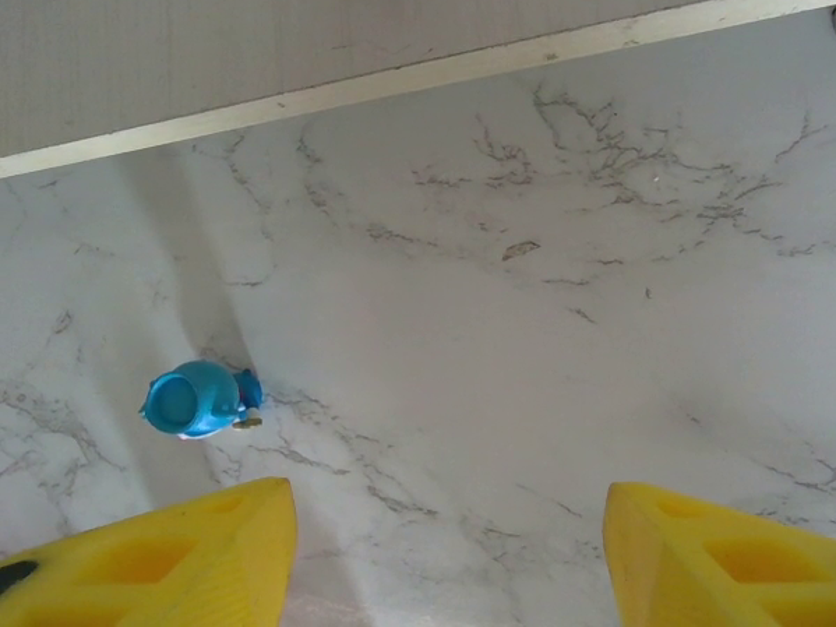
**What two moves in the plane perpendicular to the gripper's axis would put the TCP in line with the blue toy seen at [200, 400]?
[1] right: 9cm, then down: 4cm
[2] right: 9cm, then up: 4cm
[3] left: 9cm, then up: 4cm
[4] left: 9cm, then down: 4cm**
4

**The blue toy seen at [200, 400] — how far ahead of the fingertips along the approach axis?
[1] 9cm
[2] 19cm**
1

